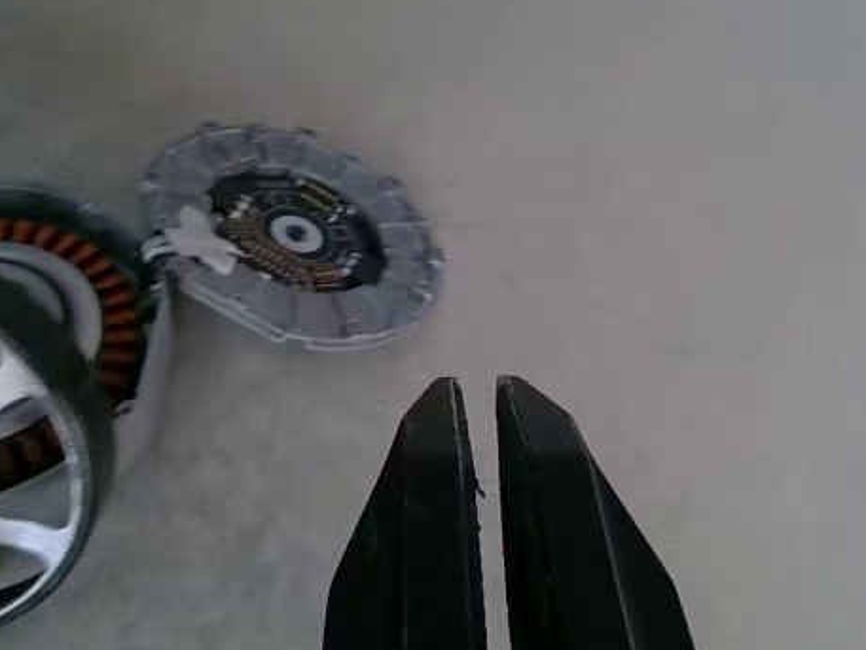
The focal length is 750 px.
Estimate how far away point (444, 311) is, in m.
0.242
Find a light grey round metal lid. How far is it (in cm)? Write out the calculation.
Location: (328, 266)
Edges: (151, 161), (427, 308)
Apparent size = sqrt((427 - 151)^2 + (308 - 161)^2) = 313 px
Actual size: about 9.2 cm
Distance from the camera = focal length * actual size / apparent size = 750 * 9.2 / 313 = 22.0 cm
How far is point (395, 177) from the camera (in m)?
0.271
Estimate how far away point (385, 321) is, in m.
0.215
